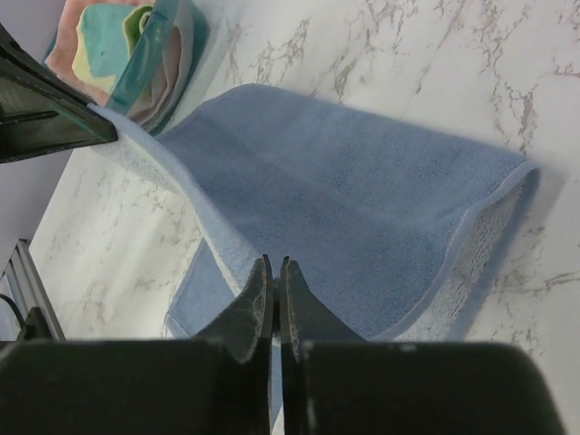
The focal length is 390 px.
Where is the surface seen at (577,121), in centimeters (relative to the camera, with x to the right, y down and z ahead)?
(16.0, -5.4, 21.5)

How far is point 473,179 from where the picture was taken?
23.5 centimetres

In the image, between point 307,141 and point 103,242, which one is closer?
point 307,141

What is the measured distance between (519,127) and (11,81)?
1.000 feet

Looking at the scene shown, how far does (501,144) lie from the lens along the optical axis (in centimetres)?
23.7

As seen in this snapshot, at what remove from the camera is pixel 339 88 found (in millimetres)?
329

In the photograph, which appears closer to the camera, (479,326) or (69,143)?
(479,326)

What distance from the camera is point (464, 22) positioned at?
0.896 ft

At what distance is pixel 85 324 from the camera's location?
0.50 meters

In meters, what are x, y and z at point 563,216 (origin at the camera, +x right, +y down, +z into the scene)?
(0.147, -0.001, 0.208)

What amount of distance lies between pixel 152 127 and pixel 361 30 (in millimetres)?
285

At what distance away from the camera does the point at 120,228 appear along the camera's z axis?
1.651 ft

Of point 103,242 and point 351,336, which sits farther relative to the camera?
point 103,242

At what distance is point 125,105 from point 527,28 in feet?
1.23

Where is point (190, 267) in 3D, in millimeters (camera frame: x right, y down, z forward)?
(-102, 51, 391)

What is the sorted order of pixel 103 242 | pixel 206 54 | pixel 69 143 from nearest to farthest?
pixel 69 143 → pixel 206 54 → pixel 103 242

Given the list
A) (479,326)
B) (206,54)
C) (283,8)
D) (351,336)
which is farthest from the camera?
(206,54)

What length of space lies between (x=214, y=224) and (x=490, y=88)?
0.20 metres

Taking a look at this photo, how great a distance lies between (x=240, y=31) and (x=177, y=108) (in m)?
0.12

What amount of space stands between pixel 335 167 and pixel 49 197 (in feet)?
2.22

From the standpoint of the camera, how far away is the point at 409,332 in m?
0.24

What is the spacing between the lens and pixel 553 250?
0.21 meters

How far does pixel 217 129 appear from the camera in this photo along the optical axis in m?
0.33
